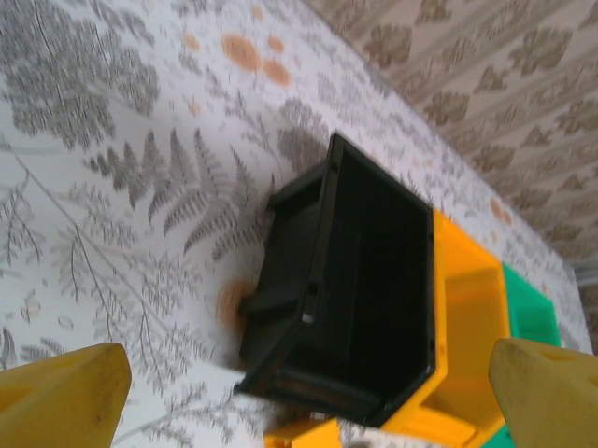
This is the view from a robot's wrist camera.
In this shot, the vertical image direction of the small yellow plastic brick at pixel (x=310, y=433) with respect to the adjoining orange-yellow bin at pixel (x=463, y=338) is down.
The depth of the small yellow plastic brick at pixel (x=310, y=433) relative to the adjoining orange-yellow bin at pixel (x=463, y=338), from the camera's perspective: closer.
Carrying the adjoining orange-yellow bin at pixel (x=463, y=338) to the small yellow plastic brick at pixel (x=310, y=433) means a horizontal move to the left in the frame.
